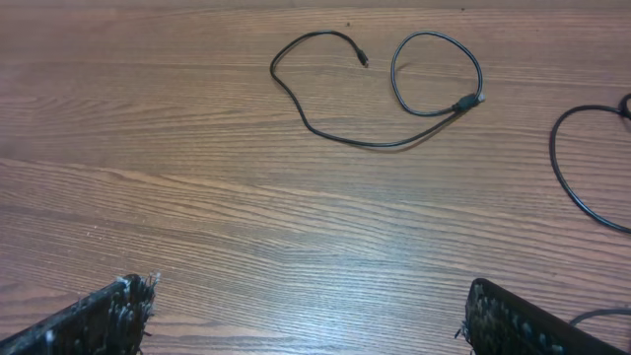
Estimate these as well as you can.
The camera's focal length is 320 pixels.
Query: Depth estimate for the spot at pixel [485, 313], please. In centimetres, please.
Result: 8.4 centimetres
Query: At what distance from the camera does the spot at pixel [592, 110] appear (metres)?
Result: 0.412 metres
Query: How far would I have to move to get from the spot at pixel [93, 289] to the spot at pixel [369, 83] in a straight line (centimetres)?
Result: 44.6 centimetres
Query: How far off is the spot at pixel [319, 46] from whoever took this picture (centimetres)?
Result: 53.0 centimetres
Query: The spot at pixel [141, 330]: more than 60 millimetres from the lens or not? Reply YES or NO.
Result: YES
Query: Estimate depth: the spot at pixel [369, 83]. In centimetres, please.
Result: 47.7 centimetres
